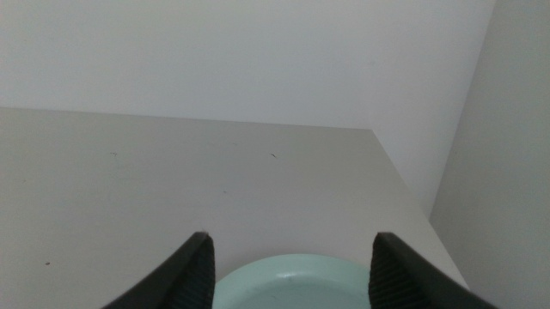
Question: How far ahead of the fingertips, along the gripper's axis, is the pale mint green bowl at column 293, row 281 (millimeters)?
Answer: 172 millimeters

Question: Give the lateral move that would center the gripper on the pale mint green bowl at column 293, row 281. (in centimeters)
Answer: 1.0 centimeters to the right

